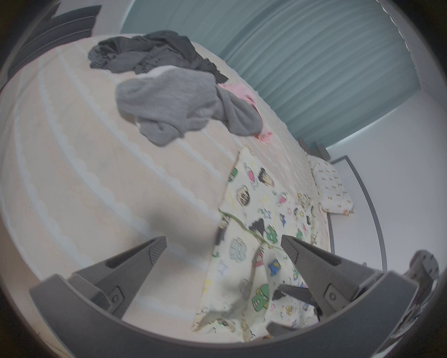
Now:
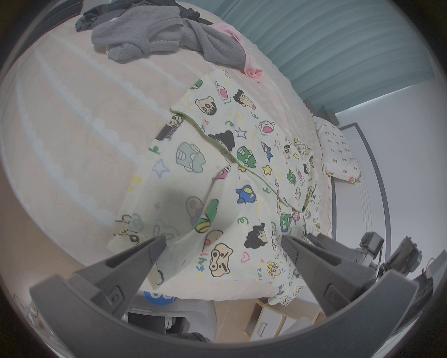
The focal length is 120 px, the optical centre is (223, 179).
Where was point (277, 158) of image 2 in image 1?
[289, 223]
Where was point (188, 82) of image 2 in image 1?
[224, 169]
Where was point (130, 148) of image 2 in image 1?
[198, 257]
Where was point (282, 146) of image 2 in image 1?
[292, 211]
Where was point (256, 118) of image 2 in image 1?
[275, 194]
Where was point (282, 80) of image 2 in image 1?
[281, 126]
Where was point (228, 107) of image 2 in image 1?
[256, 192]
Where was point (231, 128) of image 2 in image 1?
[262, 215]
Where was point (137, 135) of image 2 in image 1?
[200, 243]
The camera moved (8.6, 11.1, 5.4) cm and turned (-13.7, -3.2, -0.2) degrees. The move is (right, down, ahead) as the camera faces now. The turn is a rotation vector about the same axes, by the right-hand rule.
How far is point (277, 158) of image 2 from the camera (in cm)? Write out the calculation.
In image 1: (289, 223)
Lens distortion: too large to triangulate
Depth by eye ≈ 29.5 cm
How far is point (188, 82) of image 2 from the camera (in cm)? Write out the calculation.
In image 1: (224, 169)
Lens distortion: too large to triangulate
Depth by eye ≈ 19.6 cm
